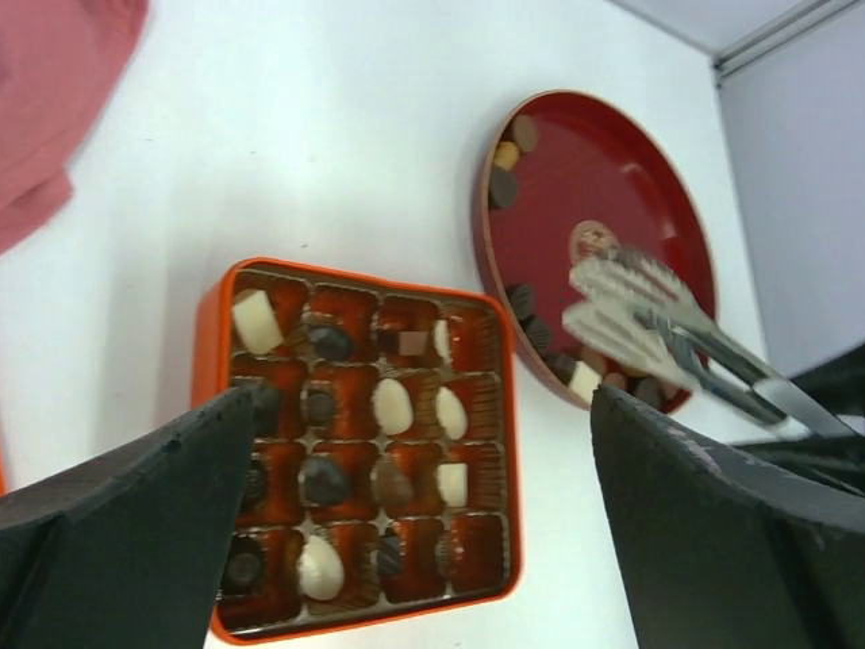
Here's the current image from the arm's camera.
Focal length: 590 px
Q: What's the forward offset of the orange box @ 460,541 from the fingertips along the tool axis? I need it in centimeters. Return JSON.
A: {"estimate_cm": 4.2}
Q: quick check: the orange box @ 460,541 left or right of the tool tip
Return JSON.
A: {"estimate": "right"}
